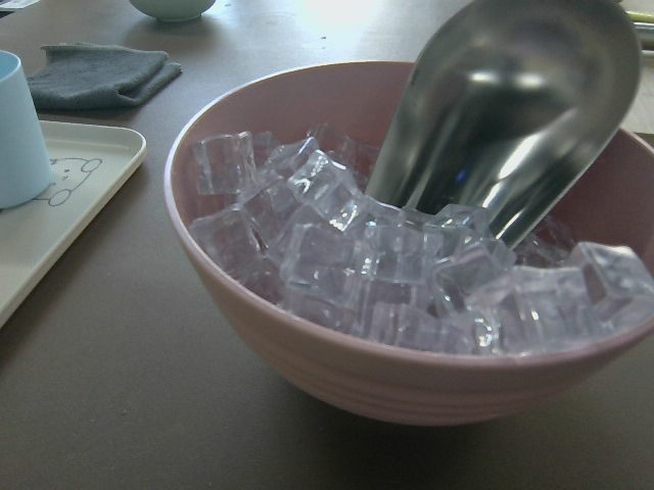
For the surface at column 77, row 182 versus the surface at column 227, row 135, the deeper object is the surface at column 77, row 182.
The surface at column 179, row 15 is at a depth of 61 centimeters.
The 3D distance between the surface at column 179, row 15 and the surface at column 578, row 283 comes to 61 centimeters.
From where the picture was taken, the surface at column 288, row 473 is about 19 centimeters away.
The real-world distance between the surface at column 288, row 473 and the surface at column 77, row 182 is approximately 26 centimeters.
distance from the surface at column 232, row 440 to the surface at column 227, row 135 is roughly 14 centimeters
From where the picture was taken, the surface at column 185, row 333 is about 25 centimeters away.
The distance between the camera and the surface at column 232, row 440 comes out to 20 centimeters.
